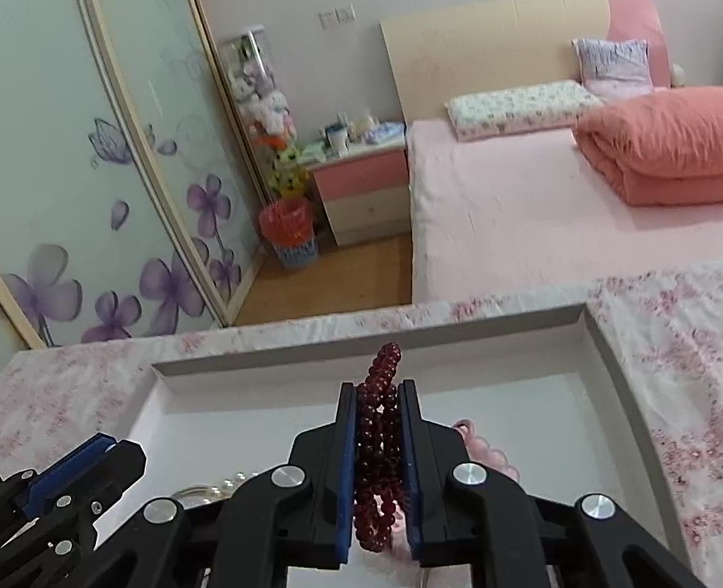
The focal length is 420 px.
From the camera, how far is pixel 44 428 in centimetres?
32.9

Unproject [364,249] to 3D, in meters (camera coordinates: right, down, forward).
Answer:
(0.013, -0.216, 2.014)

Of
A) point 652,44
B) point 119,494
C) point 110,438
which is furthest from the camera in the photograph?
point 652,44

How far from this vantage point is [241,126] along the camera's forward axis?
6.948 ft

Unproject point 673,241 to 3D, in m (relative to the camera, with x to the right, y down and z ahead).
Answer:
(0.717, -0.120, 0.759)

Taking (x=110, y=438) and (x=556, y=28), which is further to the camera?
(x=556, y=28)

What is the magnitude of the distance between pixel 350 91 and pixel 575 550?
2.202 m

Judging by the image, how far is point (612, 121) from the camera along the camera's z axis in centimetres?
93.1

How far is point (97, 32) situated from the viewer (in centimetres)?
105.7

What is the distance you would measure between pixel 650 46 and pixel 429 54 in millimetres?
1189

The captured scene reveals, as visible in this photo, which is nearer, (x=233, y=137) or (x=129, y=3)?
(x=129, y=3)

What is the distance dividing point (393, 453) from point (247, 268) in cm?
202.5

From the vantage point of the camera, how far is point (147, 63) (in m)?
1.371

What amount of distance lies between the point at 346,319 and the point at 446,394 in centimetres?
12.4

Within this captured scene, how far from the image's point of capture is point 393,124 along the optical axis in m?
1.935

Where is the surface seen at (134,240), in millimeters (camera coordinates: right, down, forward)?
(-801, -185, 1308)

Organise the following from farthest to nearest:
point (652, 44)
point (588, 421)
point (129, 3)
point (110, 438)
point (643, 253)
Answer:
point (652, 44), point (129, 3), point (643, 253), point (588, 421), point (110, 438)

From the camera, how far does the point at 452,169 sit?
137.9 cm

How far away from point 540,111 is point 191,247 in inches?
59.50

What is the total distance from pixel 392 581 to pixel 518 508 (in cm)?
14.0

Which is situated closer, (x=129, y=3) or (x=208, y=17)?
(x=129, y=3)

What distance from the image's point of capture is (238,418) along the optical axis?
0.282 metres

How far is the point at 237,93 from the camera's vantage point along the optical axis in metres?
1.812
